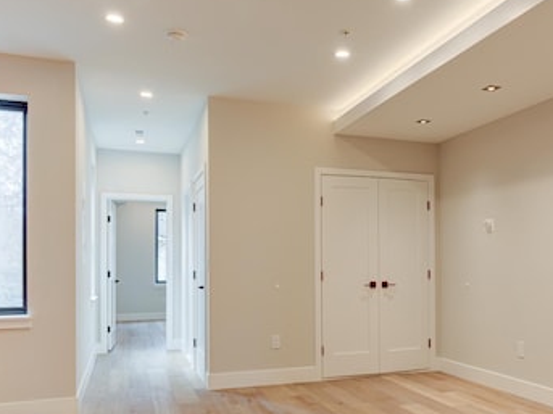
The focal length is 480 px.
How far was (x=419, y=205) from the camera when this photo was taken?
5560 millimetres

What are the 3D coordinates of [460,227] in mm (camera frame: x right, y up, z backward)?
(2056, -250, -5252)

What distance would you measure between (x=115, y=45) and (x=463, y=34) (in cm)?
254

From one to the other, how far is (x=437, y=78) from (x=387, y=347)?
3.00 metres

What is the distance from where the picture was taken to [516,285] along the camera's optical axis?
4.40 meters

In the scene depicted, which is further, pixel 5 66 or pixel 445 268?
pixel 445 268

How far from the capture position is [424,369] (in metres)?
5.32

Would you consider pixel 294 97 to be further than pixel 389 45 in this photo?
Yes

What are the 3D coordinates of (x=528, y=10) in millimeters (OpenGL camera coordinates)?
(1376, 1056, -2690)

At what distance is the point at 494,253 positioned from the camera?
186 inches

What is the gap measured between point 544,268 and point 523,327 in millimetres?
605

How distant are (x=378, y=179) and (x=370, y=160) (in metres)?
0.24

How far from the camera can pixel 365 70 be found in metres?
4.35

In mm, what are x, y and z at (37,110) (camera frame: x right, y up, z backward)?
(-1950, 769, -4098)

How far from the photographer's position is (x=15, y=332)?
3.83 meters

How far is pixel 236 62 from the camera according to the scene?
412cm

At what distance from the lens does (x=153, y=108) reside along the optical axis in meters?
5.35

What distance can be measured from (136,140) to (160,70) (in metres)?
2.57

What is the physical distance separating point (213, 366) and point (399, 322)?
2.17 meters

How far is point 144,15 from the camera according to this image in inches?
135

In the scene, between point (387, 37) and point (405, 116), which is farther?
point (405, 116)
